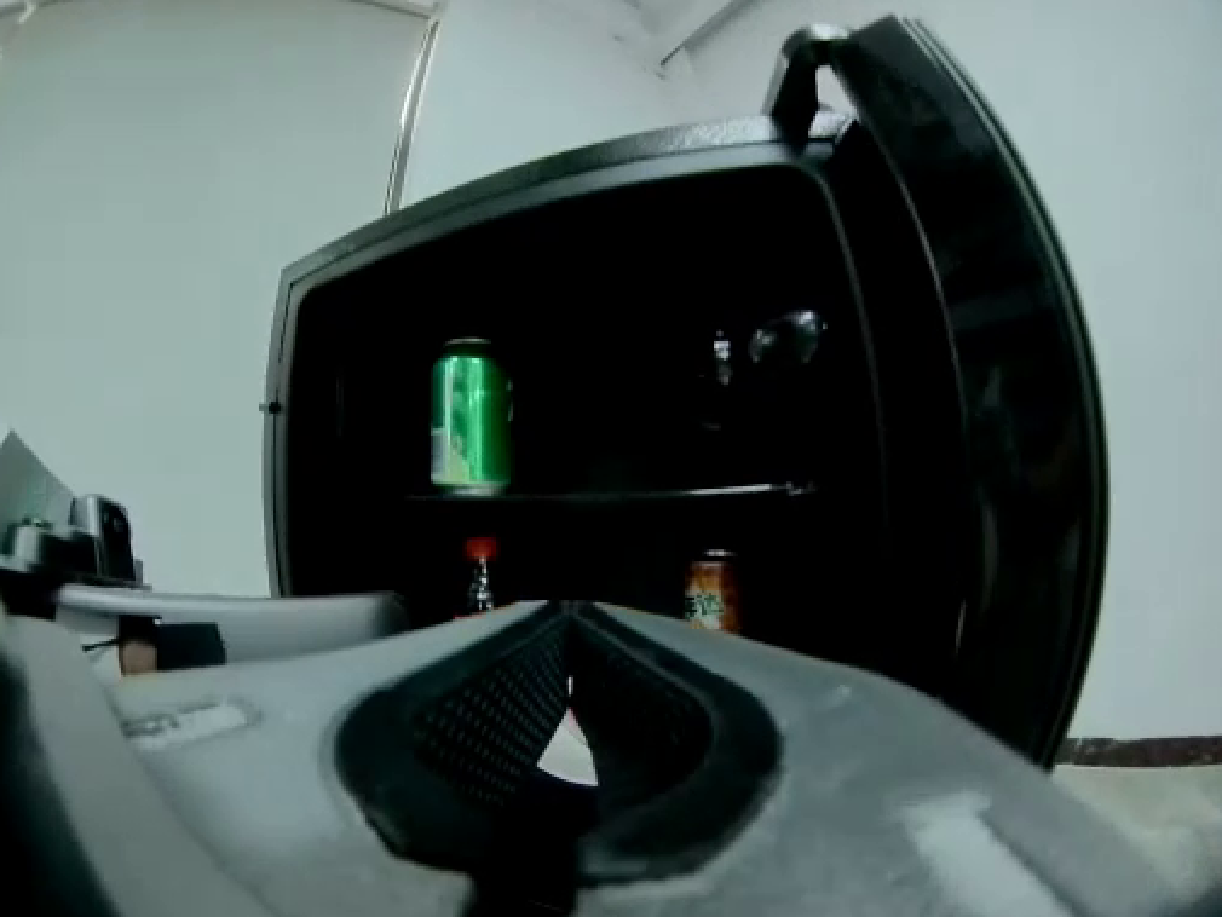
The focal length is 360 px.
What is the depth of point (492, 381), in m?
0.26
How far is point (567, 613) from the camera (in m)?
0.10
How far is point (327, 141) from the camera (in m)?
0.71
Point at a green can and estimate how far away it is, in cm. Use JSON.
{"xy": [468, 398], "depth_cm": 25.5}
